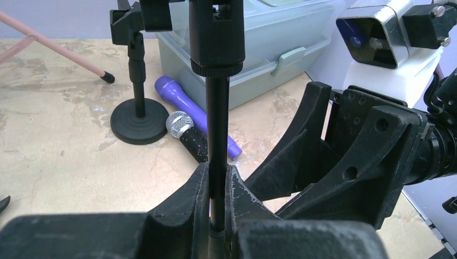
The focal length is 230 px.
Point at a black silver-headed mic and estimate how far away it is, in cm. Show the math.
Position in the image: (181, 129)
Edge pixels: (182, 143), (197, 129)
Size in the image = √((197 - 182)² + (143 - 129)²) = 21 px
True size ≈ 3.8 cm
Depth = focal length × true size / size in the image = 230 × 3.8 / 21 = 41.6 cm
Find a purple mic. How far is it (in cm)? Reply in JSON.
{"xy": [168, 89], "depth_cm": 47.6}
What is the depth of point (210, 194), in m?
0.093
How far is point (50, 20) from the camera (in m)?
0.518
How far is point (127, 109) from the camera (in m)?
0.446
